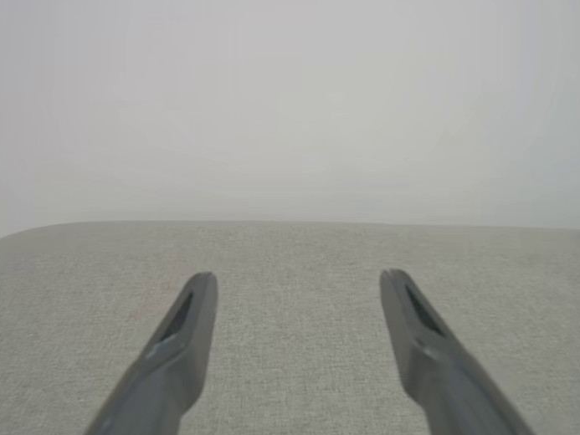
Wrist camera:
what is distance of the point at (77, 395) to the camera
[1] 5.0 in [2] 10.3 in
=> 2
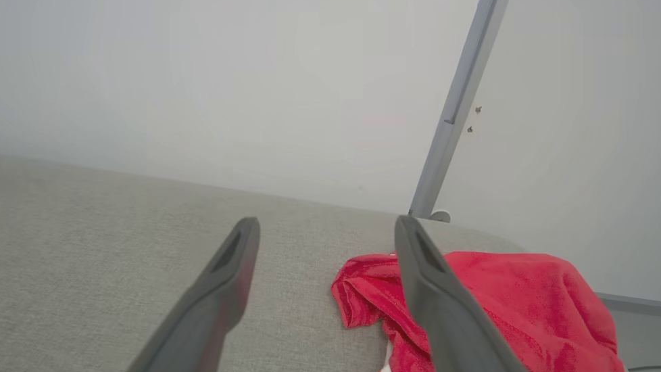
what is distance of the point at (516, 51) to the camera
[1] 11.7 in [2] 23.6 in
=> 2
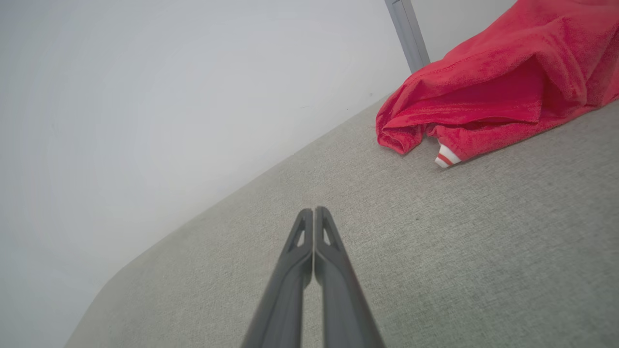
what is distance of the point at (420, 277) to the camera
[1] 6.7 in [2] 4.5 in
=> 1
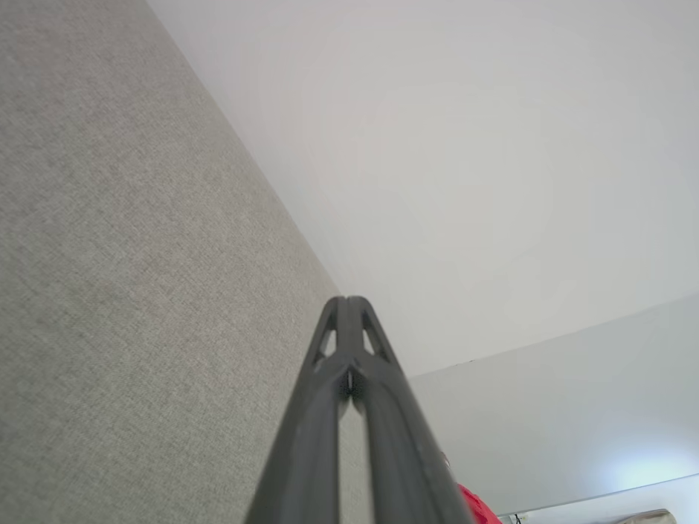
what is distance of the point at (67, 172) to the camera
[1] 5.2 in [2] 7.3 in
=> 2
